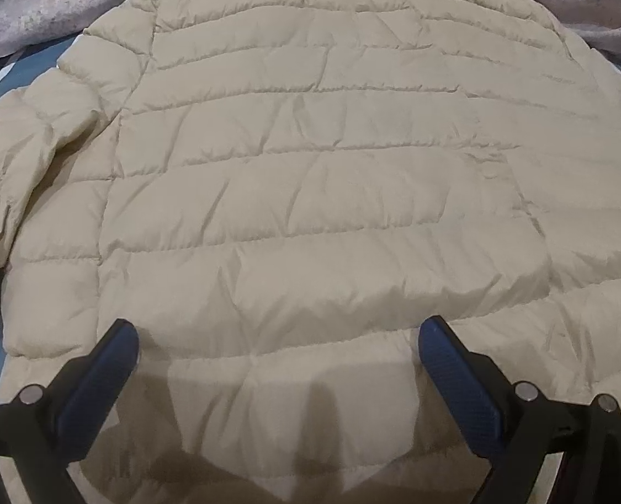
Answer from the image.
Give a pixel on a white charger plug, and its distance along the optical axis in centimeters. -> No white charger plug in this image
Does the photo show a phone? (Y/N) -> N
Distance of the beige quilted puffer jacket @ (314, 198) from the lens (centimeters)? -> 13.8 centimeters
